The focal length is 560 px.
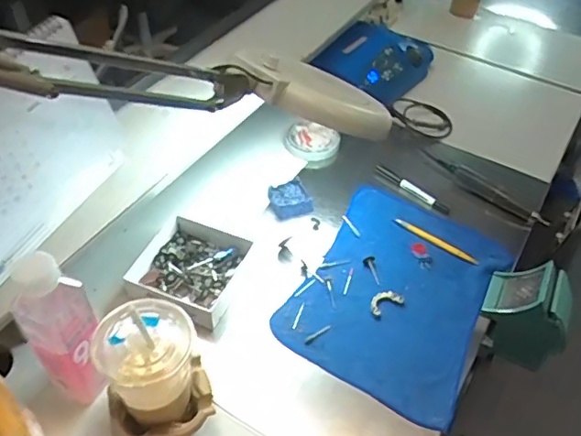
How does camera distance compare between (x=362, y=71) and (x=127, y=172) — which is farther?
(x=362, y=71)

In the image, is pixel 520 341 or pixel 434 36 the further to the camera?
pixel 434 36

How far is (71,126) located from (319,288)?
1.257 ft

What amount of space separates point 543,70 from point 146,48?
1.746 metres

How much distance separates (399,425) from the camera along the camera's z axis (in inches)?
26.43

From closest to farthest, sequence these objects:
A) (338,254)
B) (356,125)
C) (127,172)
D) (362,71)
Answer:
(356,125) < (127,172) < (338,254) < (362,71)

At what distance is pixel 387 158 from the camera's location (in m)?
0.942

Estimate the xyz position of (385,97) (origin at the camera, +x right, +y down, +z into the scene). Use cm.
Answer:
(18.4, -23.3, 108.7)

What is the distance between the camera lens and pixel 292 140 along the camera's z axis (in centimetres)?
98.9

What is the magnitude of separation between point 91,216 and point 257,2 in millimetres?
971

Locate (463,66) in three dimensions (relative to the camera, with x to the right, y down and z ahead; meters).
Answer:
(0.388, -0.340, 1.261)

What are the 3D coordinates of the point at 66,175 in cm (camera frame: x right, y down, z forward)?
(-26.9, -5.1, 67.5)

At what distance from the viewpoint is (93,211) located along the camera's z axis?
76.2 cm

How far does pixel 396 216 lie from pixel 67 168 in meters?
0.491

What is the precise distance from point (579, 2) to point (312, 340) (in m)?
1.271

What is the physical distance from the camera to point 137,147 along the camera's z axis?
741 millimetres

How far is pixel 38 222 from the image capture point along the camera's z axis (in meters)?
0.634

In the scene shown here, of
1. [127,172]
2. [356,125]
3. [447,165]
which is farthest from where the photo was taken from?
[447,165]

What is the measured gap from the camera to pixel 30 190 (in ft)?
2.032

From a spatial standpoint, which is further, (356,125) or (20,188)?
(356,125)

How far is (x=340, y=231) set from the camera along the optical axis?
34.65 inches

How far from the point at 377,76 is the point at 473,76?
344mm

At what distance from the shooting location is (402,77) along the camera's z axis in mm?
1108
